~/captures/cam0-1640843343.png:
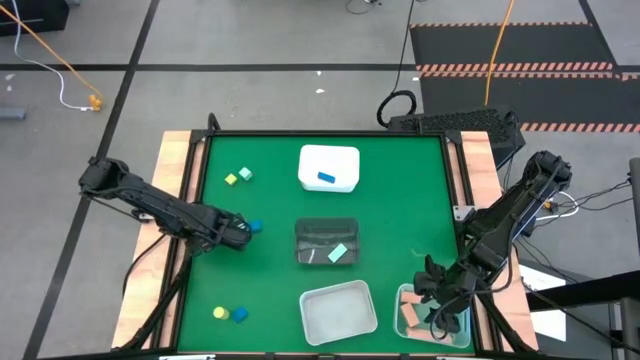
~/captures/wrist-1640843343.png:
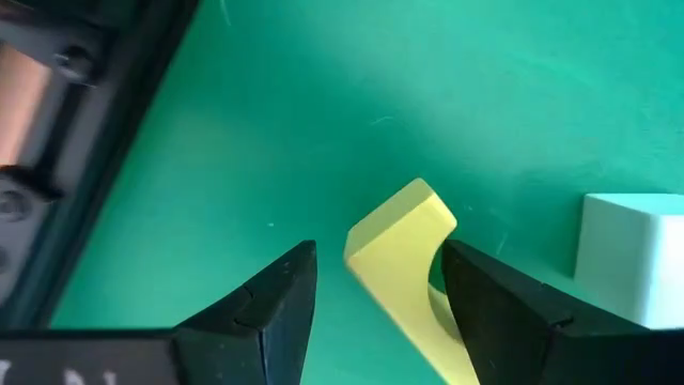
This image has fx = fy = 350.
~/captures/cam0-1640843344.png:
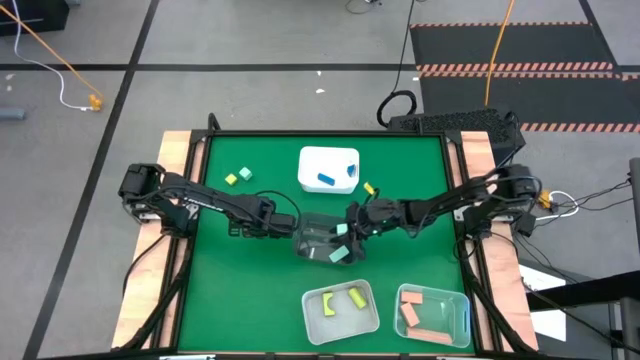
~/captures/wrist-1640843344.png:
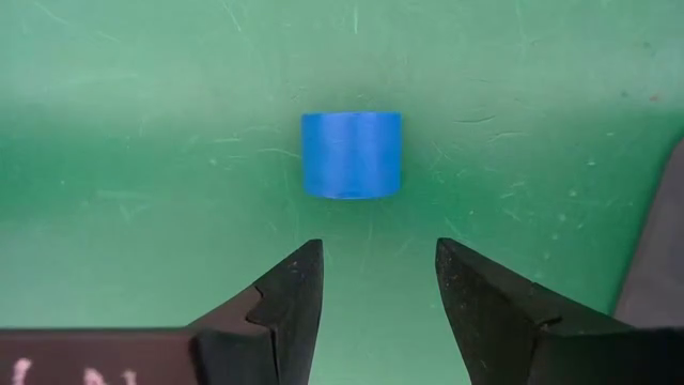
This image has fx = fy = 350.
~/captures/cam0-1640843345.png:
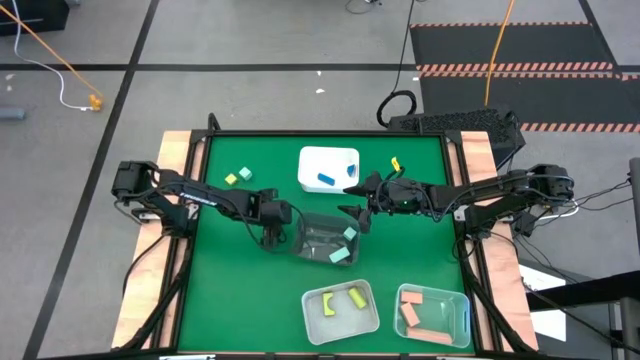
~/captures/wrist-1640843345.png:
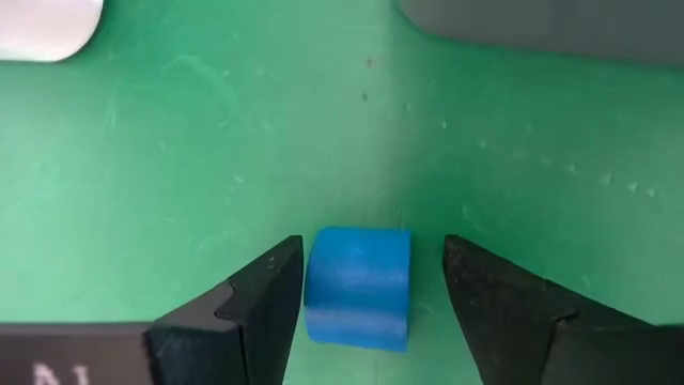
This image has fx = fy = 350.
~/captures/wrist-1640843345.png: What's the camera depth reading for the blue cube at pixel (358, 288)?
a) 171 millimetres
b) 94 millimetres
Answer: b
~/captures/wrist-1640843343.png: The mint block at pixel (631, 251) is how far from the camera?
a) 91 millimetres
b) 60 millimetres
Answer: a
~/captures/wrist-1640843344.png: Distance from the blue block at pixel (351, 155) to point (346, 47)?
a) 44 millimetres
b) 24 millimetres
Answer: a
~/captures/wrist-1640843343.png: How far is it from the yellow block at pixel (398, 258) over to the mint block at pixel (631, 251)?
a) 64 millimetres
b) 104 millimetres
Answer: a
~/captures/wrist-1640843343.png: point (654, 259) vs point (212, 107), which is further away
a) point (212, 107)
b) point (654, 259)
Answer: a
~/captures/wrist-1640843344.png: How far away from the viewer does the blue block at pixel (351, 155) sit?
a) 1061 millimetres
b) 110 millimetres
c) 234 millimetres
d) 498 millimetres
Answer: b
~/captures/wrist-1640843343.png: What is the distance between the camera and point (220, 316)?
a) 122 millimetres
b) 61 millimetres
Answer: b
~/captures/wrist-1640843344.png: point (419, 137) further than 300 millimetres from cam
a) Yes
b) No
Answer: b
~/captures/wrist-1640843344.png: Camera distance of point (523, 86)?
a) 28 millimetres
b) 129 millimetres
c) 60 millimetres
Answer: b
